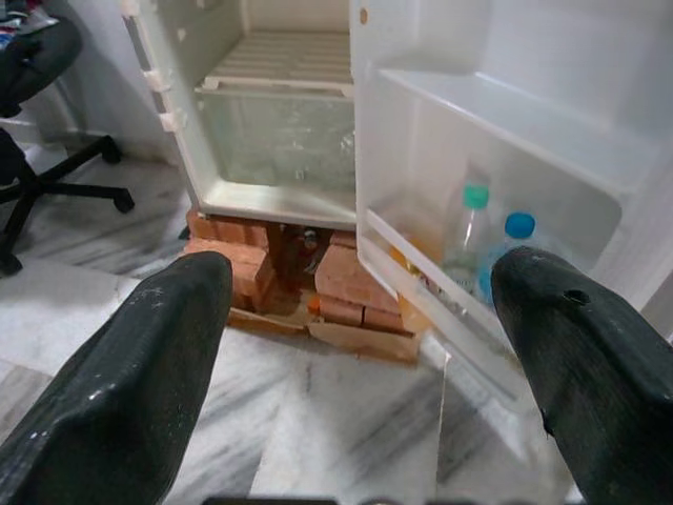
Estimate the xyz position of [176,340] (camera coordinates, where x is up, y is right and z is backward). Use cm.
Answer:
(-1.4, -2.6, -6.7)

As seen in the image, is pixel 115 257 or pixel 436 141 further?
pixel 115 257

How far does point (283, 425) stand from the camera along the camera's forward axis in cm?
84.6

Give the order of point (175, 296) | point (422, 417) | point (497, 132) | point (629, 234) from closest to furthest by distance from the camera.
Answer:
1. point (175, 296)
2. point (629, 234)
3. point (497, 132)
4. point (422, 417)

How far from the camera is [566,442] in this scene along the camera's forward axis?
7.3 centimetres

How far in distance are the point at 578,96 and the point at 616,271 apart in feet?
0.500

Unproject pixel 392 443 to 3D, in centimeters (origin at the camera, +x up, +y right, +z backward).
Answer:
(-36.4, 10.2, -81.2)

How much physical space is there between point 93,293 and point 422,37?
3.356ft

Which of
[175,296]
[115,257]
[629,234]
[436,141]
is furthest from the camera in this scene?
[115,257]

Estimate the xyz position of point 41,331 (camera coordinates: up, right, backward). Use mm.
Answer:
(-193, -718, -1027)

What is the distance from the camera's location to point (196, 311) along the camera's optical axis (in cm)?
7.7

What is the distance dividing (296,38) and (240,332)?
673 millimetres

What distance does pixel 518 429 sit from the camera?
820 mm

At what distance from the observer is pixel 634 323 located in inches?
2.57

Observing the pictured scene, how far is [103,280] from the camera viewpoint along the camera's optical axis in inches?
44.70

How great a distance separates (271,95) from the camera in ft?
2.614

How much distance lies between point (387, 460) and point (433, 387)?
0.178 meters

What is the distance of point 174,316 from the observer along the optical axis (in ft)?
0.224

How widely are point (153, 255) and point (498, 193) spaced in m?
0.998

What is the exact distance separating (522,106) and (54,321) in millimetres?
1127

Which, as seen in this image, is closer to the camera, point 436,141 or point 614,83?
point 614,83

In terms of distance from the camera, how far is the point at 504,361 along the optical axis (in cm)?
52.4
